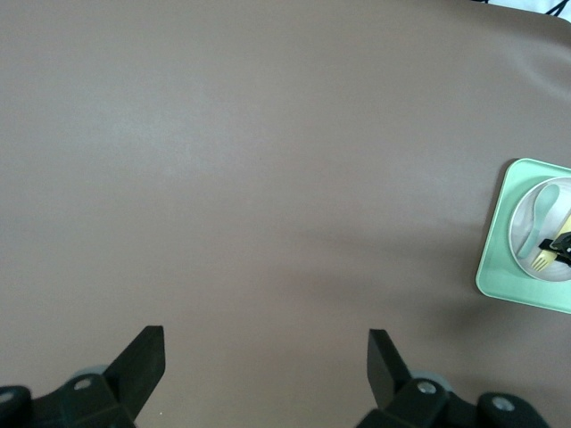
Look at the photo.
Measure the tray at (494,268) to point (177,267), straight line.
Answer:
Approx. 23.4 inches.
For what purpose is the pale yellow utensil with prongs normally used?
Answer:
Picking up food to eat
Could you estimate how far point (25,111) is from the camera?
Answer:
Approx. 22.9 inches.
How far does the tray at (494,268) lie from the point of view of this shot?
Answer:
Approx. 25.8 inches.
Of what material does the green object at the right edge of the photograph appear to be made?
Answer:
Plastic
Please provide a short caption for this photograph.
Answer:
Green tray with plate and utensils
